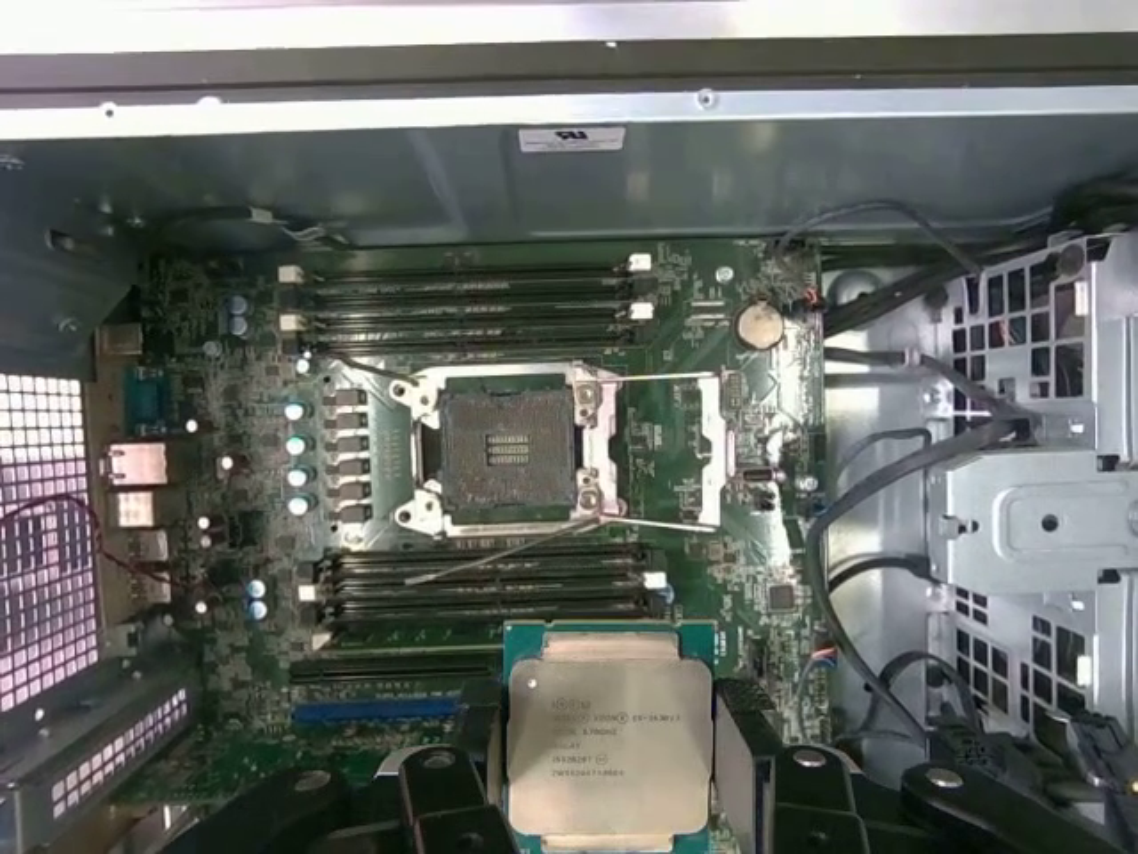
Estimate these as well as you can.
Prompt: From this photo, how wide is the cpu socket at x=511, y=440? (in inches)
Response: 3.4 inches

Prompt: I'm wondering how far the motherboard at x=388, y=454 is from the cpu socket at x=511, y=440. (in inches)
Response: 2.2 inches

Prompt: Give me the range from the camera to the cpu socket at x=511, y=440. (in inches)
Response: 12.3 inches

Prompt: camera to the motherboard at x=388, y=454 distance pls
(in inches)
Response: 12.4 inches

